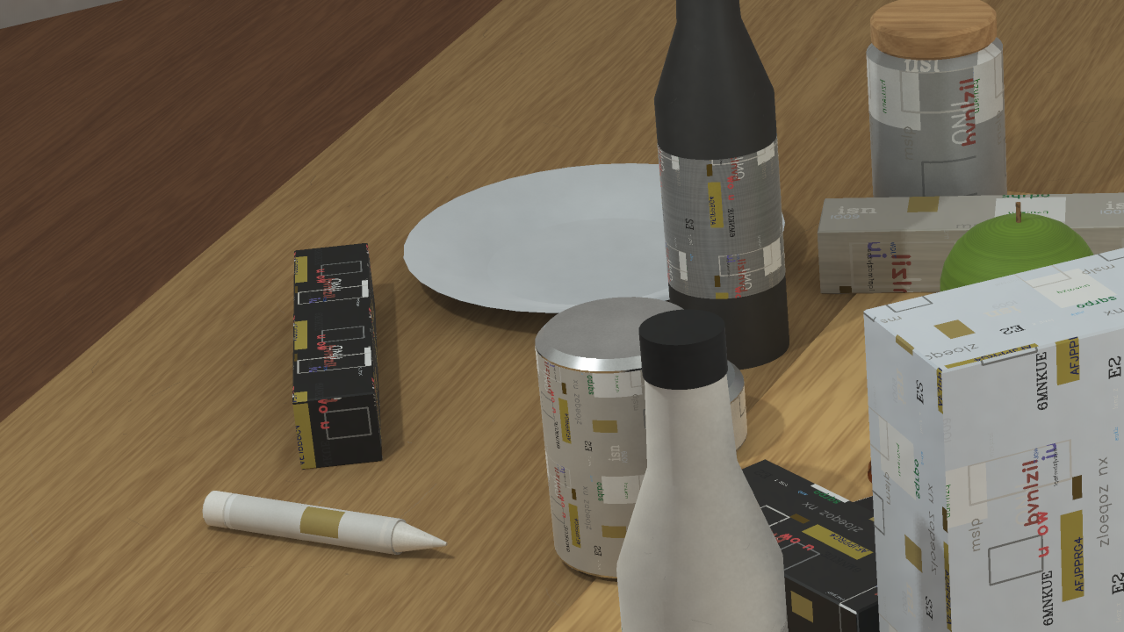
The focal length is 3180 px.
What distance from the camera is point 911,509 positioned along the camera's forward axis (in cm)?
111.4

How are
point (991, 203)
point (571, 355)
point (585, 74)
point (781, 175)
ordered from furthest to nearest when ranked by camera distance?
point (585, 74), point (781, 175), point (991, 203), point (571, 355)

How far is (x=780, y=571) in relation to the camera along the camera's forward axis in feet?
3.711

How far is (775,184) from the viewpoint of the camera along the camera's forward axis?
158.9cm

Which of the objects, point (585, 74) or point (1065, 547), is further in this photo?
point (585, 74)

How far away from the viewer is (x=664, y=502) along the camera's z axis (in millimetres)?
1115

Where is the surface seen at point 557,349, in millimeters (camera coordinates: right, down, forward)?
(-2, 15, 1385)

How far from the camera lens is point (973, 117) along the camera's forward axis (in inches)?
66.98

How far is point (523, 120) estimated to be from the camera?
77.53 inches

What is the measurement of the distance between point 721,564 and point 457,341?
1.889ft

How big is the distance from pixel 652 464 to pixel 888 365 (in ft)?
0.294

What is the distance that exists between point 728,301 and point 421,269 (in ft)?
0.664

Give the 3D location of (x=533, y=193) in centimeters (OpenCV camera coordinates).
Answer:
(-1.6, -7.0, 181.7)

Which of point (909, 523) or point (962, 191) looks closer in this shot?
point (909, 523)

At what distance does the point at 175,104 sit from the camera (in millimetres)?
3989

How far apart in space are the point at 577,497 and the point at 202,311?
401 millimetres

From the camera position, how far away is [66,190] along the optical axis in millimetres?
3744
